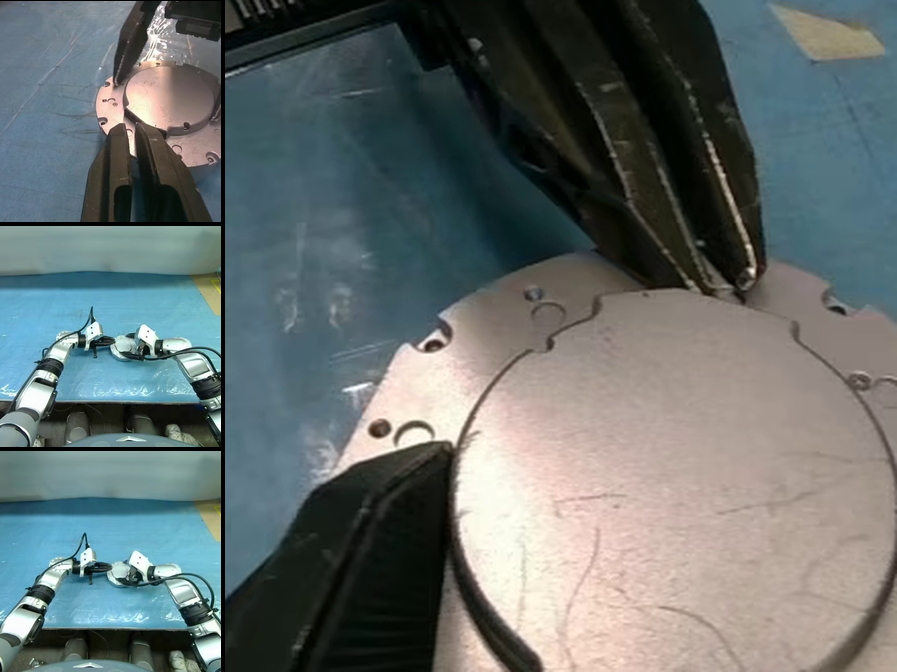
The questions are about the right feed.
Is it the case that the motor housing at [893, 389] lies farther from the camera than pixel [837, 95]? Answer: Nope
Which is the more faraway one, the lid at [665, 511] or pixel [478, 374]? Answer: Pixel [478, 374]
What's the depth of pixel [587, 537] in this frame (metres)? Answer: 0.090 metres
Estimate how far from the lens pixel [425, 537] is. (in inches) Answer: 3.5 inches
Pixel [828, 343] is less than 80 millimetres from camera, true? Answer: Nope
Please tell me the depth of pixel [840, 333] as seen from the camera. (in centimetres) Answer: 11.5 centimetres
